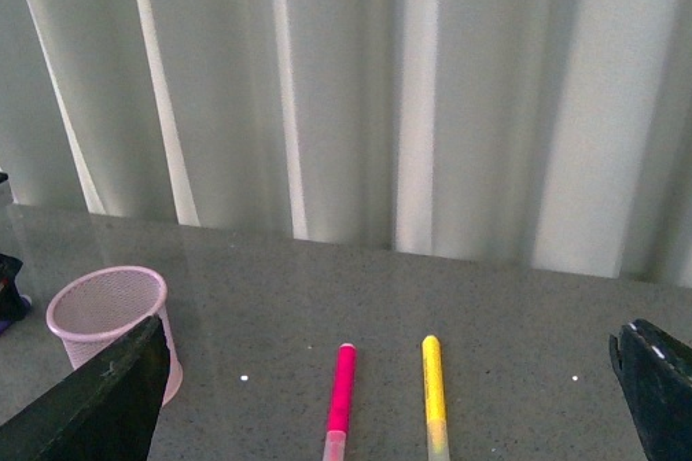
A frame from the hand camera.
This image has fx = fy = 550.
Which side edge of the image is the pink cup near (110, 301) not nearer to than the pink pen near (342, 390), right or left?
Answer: Right.
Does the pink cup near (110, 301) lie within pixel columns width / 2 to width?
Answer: No.
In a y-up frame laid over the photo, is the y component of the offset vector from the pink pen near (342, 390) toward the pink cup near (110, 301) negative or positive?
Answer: Positive.
